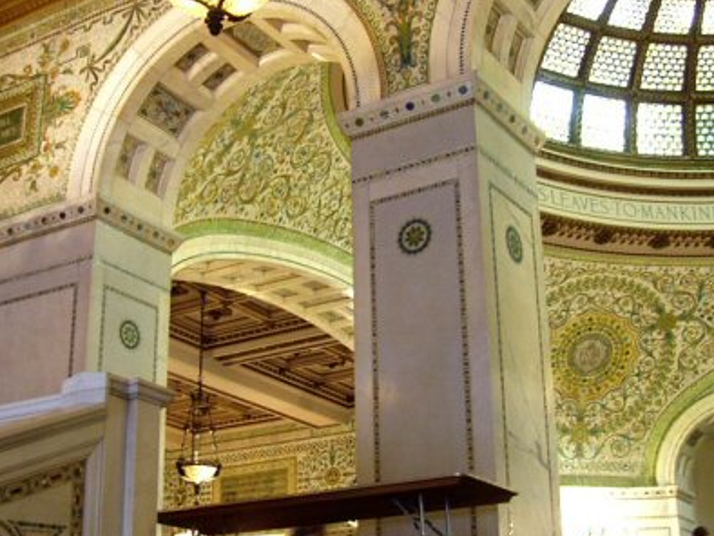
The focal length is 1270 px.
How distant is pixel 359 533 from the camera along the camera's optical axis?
7.22 metres

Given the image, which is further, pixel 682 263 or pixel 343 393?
pixel 343 393

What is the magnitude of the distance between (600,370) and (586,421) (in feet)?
2.10

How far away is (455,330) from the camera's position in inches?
292

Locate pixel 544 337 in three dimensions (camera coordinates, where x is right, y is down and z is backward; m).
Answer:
(1.17, 0.44, -8.03)

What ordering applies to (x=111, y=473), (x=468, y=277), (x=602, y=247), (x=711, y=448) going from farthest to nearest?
(x=711, y=448), (x=602, y=247), (x=468, y=277), (x=111, y=473)

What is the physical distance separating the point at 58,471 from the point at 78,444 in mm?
143

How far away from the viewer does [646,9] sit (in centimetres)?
1600

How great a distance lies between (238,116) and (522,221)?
497cm

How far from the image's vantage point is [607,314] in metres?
15.3

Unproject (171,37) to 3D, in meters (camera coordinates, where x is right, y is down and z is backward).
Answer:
(-1.40, -1.74, -9.49)

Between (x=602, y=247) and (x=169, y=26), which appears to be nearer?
(x=169, y=26)

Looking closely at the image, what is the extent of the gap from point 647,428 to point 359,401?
27.9ft

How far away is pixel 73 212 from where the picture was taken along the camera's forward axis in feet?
31.4

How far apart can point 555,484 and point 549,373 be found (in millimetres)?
707

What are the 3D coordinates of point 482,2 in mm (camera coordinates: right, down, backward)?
(794, -1679, -8085)

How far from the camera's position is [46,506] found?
5.09m

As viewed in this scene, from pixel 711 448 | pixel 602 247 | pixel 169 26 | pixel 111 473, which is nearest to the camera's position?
pixel 111 473

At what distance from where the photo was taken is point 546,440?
7.68 metres

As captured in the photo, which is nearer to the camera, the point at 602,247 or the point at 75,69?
the point at 75,69

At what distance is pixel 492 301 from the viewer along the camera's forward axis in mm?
7464

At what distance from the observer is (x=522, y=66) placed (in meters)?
8.64

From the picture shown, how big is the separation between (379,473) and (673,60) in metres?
10.4
